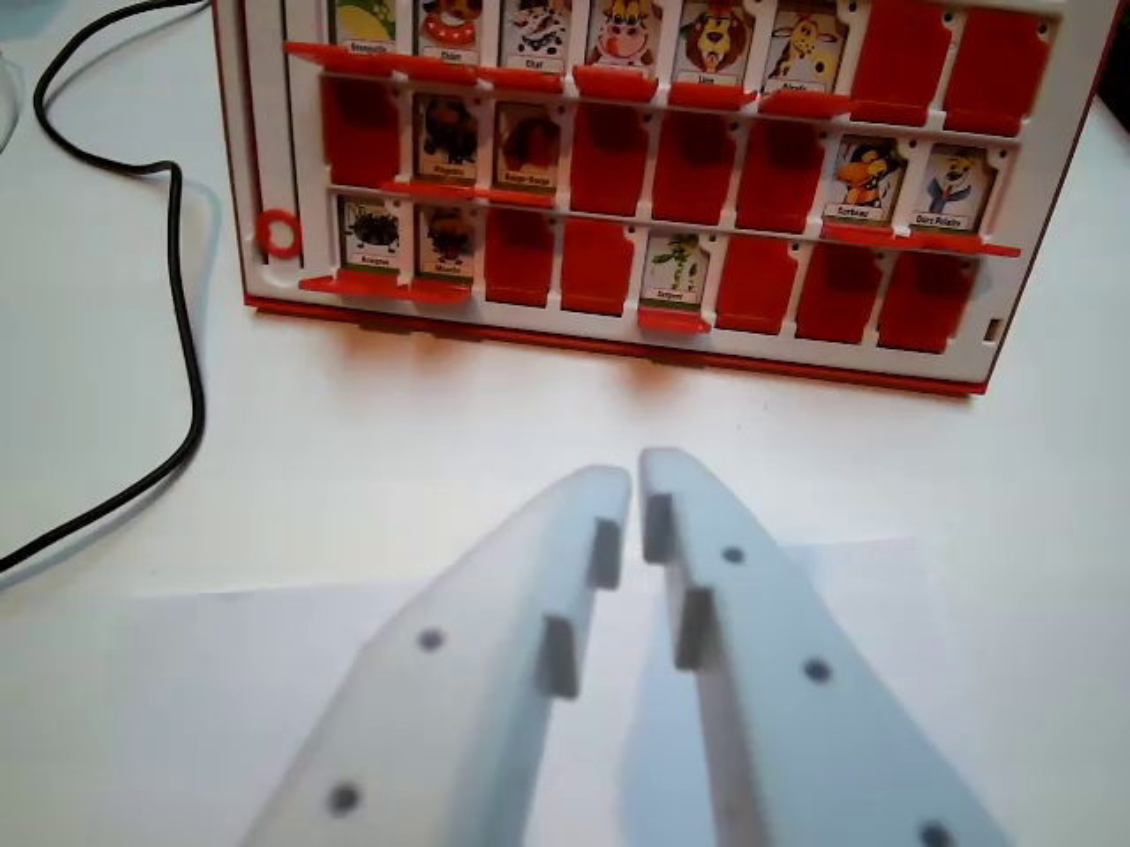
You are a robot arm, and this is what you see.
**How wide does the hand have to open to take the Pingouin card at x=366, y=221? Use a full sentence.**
The real width of the Pingouin card at x=366, y=221 is roughly 0.026 meters.

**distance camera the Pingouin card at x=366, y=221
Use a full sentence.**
The Pingouin card at x=366, y=221 appears at a camera distance of 0.253 meters.

